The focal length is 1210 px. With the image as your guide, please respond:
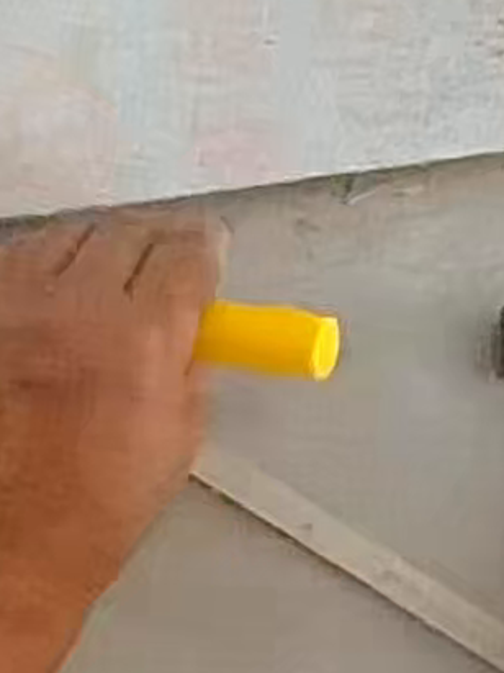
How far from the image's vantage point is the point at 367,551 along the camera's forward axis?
1.633 ft

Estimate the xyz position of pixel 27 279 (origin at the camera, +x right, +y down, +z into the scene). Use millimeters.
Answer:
(-71, -18, 392)

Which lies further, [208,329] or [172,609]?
[172,609]

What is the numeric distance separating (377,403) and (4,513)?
187 mm

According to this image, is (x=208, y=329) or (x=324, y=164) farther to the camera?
(x=324, y=164)

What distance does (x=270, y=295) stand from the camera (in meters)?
0.503

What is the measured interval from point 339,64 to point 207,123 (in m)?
0.057

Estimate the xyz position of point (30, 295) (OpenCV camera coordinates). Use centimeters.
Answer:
(-7.0, -1.3, 38.9)

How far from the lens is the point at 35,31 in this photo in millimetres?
470

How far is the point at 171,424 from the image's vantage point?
1.256ft

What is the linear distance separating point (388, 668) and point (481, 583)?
0.172ft

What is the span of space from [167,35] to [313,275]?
0.364ft

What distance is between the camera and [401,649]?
0.492 m

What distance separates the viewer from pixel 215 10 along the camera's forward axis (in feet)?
1.557

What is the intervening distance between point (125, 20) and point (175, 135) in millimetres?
47

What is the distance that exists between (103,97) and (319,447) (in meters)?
0.164

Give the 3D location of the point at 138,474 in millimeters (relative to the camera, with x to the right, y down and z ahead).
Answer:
(-35, 43, 379)

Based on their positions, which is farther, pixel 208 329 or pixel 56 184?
pixel 56 184

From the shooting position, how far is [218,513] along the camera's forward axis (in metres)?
0.498

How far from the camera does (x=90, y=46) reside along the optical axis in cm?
47.3

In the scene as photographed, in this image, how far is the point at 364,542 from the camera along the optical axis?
49.8 centimetres
